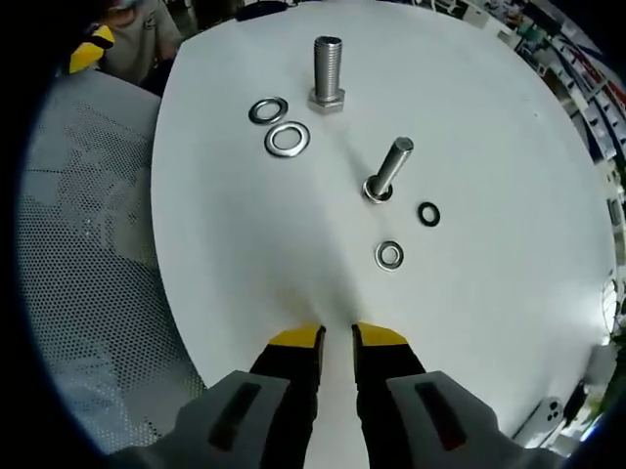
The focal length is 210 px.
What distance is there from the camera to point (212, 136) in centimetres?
14.8

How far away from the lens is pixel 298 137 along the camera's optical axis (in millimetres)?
147

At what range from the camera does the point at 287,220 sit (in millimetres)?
134

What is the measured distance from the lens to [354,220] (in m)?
0.135

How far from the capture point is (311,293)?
12.5 cm

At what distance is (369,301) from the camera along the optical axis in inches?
4.90

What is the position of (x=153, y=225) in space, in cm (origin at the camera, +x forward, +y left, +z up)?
(13.1, 15.4, 0.8)

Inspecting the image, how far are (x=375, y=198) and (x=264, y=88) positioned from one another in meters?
0.156

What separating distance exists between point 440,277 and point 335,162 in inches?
4.38

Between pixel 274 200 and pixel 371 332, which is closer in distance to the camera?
pixel 371 332

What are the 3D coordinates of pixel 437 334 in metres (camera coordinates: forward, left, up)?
(0.120, -0.077, -0.072)

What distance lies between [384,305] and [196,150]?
0.196 m

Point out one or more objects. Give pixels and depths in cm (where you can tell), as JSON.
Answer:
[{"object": "small stud", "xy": [389, 168], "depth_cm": 10.0}, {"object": "small washer", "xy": [389, 255], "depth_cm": 13.1}, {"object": "small black ring", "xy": [428, 213]}, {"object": "white round table", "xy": [469, 117], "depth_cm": 16.2}, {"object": "perforated grey chair", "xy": [88, 264]}, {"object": "large threaded stud", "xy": [328, 70], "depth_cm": 11.3}]

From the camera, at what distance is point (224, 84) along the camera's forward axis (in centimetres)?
16.3

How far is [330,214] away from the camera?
135 millimetres

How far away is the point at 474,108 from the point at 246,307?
1.001ft

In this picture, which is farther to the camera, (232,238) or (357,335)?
(232,238)

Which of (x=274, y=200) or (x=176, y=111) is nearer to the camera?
(x=274, y=200)
